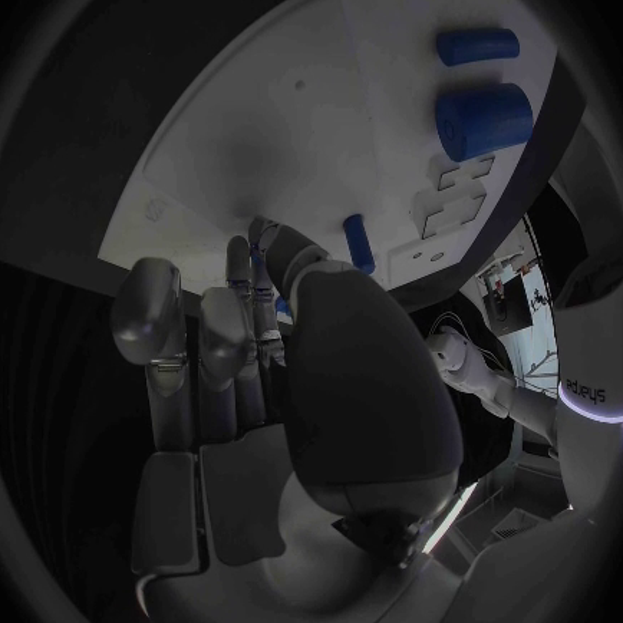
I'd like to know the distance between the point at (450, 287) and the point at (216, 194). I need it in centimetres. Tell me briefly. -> About 65.1 cm.
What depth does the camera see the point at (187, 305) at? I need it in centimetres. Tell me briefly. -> I'd estimate 23.2 cm.
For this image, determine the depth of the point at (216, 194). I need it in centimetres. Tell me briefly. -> Somewhere near 9.1 cm.
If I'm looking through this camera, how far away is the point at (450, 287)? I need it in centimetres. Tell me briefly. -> Somewhere near 52.2 cm.
